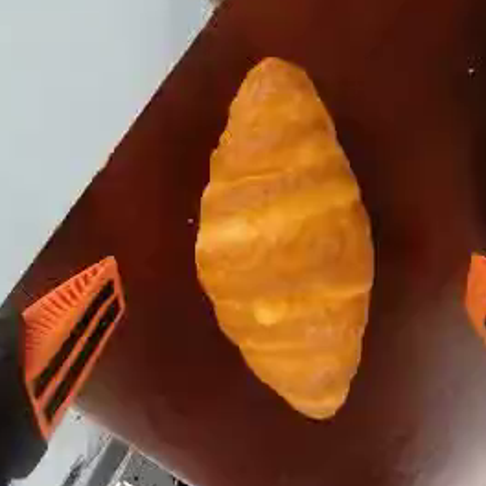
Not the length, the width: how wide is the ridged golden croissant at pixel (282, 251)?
For the ridged golden croissant at pixel (282, 251), the width is 66 mm.
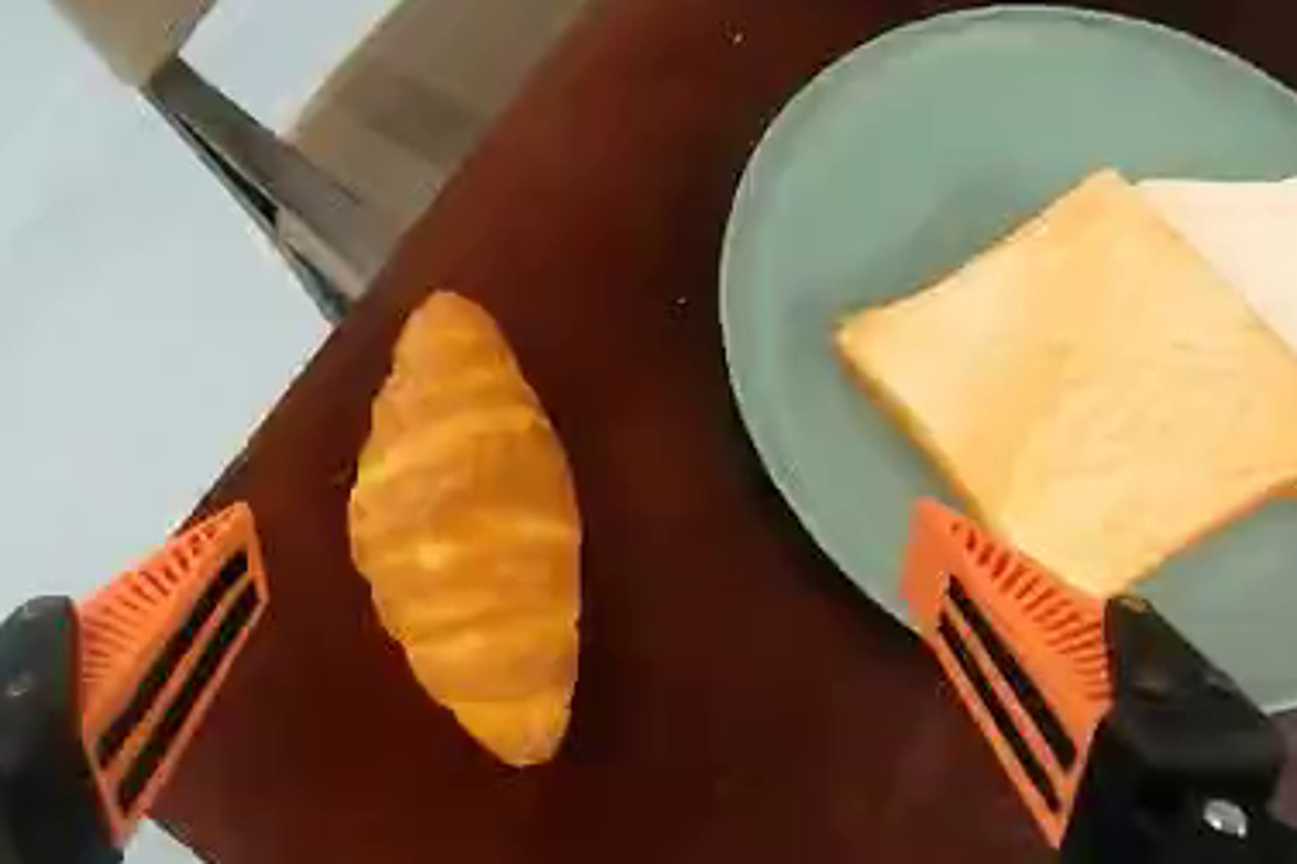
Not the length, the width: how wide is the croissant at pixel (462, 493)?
For the croissant at pixel (462, 493), the width is 68 mm.
